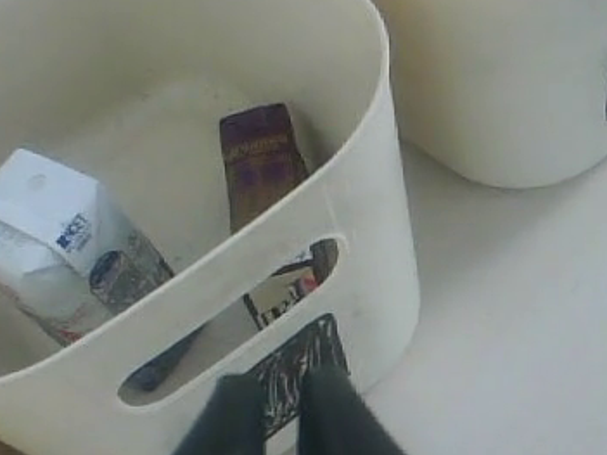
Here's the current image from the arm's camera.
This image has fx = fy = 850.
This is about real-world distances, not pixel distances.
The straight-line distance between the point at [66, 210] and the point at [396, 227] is 11.7 cm.
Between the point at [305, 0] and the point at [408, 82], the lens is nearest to the point at [305, 0].
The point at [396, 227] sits 27.9 cm from the camera.
